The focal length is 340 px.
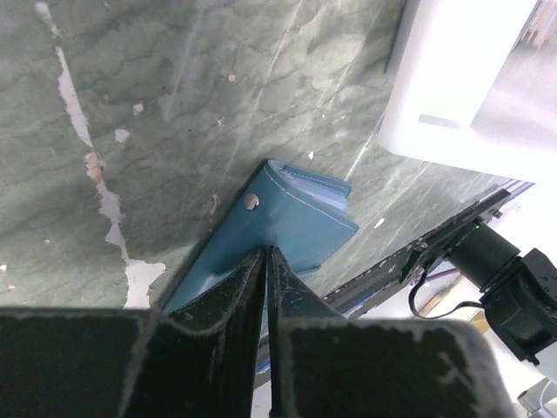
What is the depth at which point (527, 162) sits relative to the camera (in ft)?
0.372

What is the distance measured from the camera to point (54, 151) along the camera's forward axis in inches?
3.35

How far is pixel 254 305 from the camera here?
0.298 ft

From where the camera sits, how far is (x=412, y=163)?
0.728 ft

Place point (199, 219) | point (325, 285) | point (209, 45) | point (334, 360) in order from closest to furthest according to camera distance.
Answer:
1. point (334, 360)
2. point (209, 45)
3. point (199, 219)
4. point (325, 285)

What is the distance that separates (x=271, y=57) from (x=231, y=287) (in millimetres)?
71

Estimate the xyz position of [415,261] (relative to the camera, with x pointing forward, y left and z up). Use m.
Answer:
(0.367, -0.149, -0.054)

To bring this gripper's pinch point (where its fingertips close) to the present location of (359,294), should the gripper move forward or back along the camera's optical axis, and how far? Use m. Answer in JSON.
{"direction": "forward", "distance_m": 0.199}

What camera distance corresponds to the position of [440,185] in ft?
0.938

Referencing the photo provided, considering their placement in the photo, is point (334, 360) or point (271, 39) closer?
point (334, 360)

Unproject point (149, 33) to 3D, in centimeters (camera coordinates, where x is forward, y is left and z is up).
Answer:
(8.1, 3.1, 4.3)

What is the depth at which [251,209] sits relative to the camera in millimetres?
135

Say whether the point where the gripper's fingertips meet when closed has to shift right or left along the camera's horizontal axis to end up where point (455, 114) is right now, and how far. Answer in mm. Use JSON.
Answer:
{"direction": "right", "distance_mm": 59}

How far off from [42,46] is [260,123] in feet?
0.217

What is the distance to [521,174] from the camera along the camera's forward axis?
117mm

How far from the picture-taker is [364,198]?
0.211 m

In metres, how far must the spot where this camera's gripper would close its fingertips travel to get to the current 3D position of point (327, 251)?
0.035

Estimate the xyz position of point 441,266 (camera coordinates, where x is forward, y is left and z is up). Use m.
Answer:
(0.516, -0.250, -0.085)

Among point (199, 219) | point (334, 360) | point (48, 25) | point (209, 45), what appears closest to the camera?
point (334, 360)

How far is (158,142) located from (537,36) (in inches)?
7.12

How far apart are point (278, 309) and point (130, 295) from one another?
0.283 ft

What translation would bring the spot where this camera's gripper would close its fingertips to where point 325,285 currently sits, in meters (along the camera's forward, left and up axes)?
(0.124, -0.037, -0.040)

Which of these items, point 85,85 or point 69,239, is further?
point 69,239

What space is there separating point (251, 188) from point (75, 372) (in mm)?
109

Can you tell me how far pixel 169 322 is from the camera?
0.117ft

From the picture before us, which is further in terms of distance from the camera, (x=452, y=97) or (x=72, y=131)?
(x=452, y=97)

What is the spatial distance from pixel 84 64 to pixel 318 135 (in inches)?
3.58
